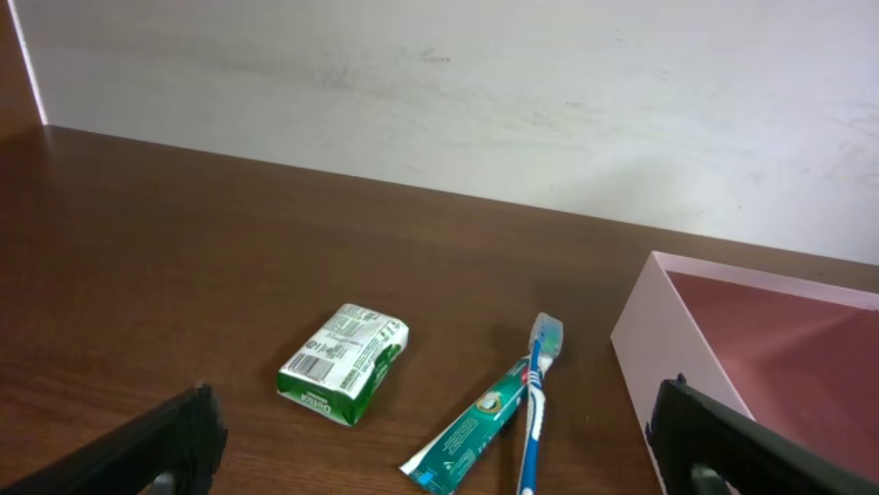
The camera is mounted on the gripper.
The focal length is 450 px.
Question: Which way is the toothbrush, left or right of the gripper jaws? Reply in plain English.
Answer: The toothbrush? right.

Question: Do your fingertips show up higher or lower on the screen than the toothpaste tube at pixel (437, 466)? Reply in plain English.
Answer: In the photo, the fingertips appear higher than the toothpaste tube at pixel (437, 466).

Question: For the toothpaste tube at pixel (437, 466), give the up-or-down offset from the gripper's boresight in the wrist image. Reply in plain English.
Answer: Shift 15.4 centimetres down to line up.

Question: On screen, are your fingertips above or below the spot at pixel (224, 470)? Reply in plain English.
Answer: In the photo, the fingertips are above the spot at pixel (224, 470).

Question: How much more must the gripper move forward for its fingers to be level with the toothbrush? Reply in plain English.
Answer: Looks like 21.3 centimetres.

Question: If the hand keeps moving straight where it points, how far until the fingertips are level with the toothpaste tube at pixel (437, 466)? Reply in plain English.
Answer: Close to 10.5 centimetres.

